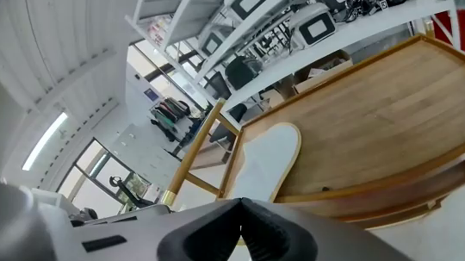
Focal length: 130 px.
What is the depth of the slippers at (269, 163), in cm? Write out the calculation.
Real size ≈ 9.2 cm
Opposite edges: (242, 155), (290, 169)
Size in pixels = √((290 − 242)² + (169 − 155)²) = 50 px
Depth = focal length × real size / size in pixels = 130 × 9.2 / 50 = 23.9 cm
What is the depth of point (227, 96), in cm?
150.2
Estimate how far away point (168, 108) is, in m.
3.617
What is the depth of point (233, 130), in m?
0.479
